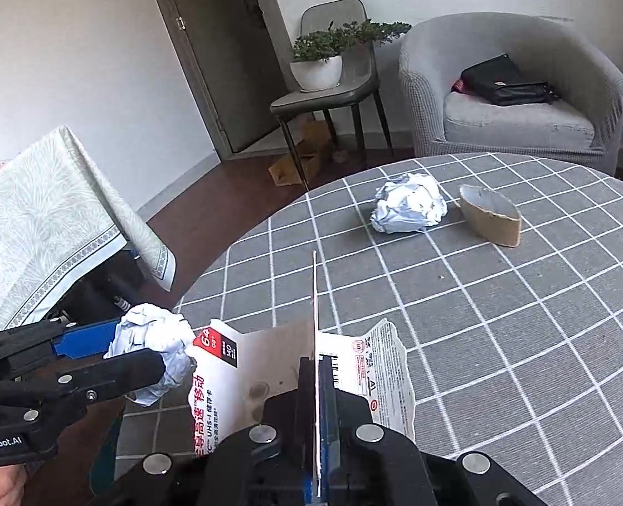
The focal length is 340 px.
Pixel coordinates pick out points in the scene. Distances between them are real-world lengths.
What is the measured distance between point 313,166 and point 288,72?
5.083ft

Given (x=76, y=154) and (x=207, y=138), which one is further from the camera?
(x=207, y=138)

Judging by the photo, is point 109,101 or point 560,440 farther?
point 109,101

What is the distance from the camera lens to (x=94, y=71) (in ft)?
4.92

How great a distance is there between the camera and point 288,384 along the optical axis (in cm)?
12.8

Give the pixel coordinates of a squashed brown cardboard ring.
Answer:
[492,215]

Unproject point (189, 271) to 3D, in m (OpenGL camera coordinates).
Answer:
(-0.496, -0.071, -1.334)

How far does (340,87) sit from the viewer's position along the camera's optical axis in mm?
1292

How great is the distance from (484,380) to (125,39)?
2.38m

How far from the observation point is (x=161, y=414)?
0.598ft

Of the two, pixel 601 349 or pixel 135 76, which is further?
pixel 135 76

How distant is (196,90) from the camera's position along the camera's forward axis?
2.15 metres

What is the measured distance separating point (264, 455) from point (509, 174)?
323mm

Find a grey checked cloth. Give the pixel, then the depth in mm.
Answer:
(567,347), 141 mm

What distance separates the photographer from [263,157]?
2211mm

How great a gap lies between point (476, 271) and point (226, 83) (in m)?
2.56

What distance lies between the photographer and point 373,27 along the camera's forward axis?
1.17 m

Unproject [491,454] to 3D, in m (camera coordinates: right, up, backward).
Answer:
(0.080, -0.087, -0.116)

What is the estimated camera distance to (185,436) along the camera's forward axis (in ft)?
0.55

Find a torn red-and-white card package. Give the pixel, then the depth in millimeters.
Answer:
(238, 380), 127 millimeters
